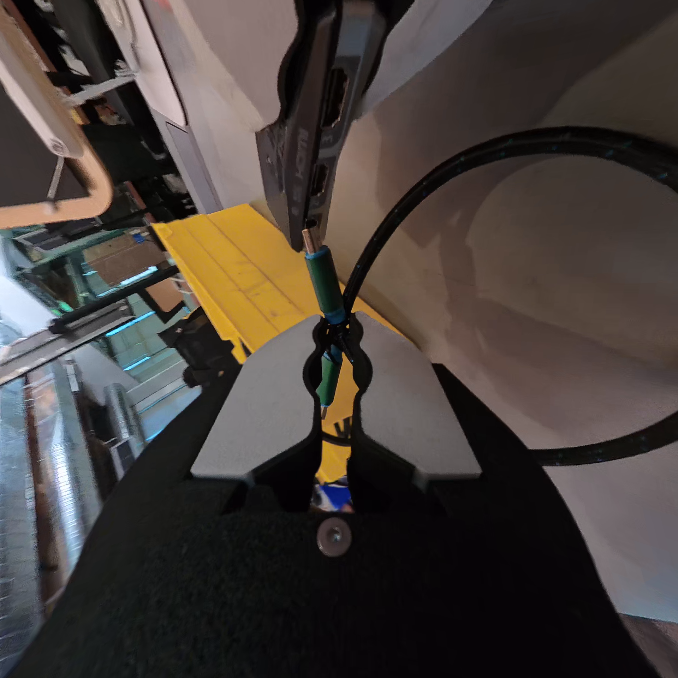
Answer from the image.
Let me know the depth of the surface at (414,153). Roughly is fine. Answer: About 14 cm.
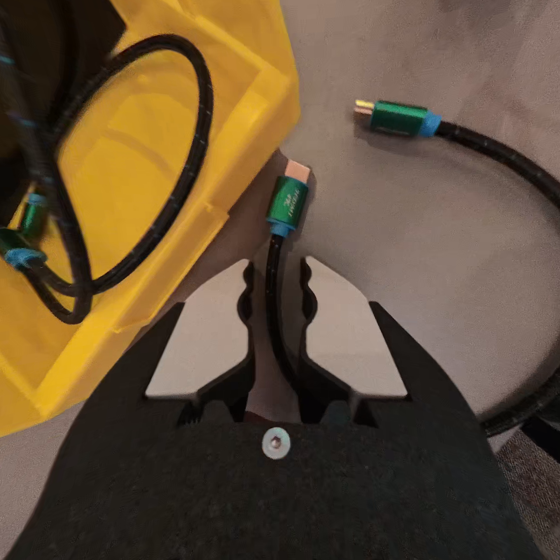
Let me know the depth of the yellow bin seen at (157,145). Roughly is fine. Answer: About 16 cm.
